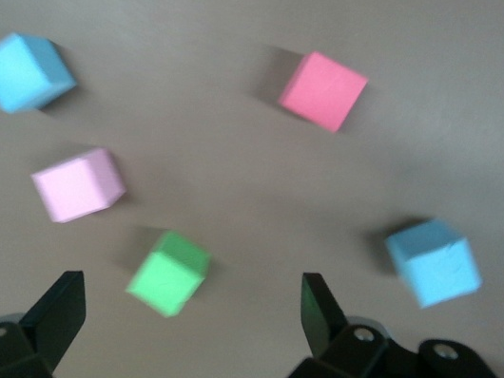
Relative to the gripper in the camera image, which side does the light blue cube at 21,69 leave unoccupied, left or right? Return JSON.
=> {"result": "right"}
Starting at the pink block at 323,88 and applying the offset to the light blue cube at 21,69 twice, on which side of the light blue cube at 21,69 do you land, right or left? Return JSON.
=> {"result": "left"}
